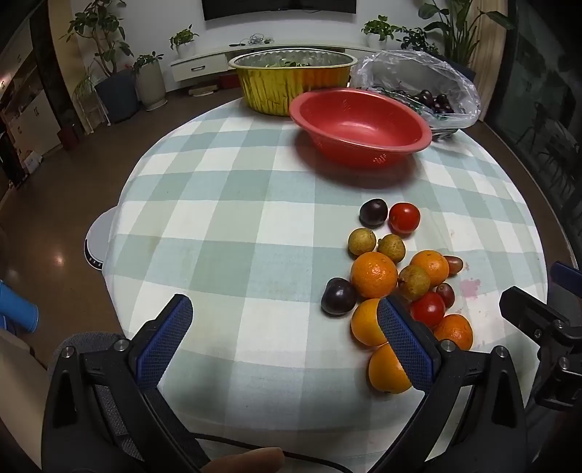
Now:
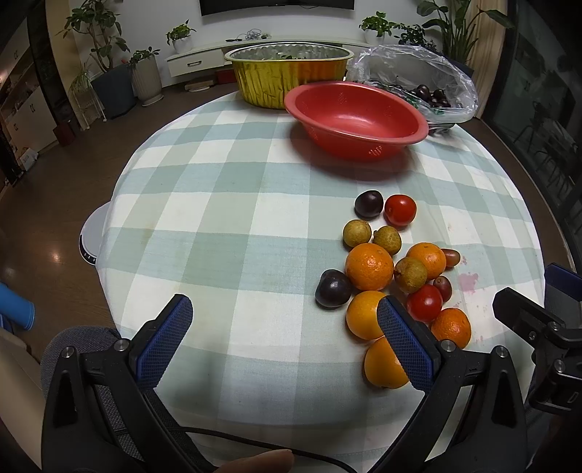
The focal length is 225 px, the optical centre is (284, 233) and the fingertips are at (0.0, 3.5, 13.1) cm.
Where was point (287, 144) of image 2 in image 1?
[292, 152]
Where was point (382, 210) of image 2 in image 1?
[386, 218]
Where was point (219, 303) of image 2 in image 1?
[225, 311]
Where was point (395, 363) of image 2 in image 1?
[398, 367]
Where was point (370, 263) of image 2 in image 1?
[375, 272]
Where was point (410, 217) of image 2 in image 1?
[414, 225]
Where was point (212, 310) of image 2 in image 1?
[219, 317]
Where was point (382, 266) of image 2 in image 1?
[386, 274]
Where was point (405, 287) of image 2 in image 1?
[409, 294]
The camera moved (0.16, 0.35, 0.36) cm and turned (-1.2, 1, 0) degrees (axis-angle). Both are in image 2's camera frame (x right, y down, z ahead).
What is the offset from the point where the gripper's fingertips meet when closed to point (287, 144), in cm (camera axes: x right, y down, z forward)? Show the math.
Same point in image 1: (292, 152)
Lens distortion: small
Corrected for the turn = (292, 152) rotated by (1.2, -1, 0) degrees = (288, 147)
Shift in y = 147 - 144 = 3 px, too small to triangulate
Depth ≈ 28.7 cm
Right of the camera ≈ 0.4 cm
Down from the camera ≈ -11.9 cm
From the fingertips = (right, down, depth) - fingertips = (0.4, -11.9, 28.7) - (0.0, 3.5, 13.1) = (0.4, -15.4, 15.6) cm
Would the fingertips close on that exact spot? no
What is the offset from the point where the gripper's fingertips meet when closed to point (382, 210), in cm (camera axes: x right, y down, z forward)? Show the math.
Same point in image 1: (386, 218)
Lens distortion: small
Corrected for the turn = (386, 218) rotated by (1.2, -1, 0) degrees = (381, 213)
Shift in y = 213 - 210 = 3 px, too small to triangulate
Depth ≈ 21.0 cm
Right of the camera ≈ 9.9 cm
Down from the camera ≈ -2.4 cm
From the fingertips = (right, down, depth) - fingertips = (9.9, -2.4, 21.0) - (0.0, 3.5, 13.1) = (9.9, -5.9, 7.9) cm
Would the fingertips close on that exact spot? no
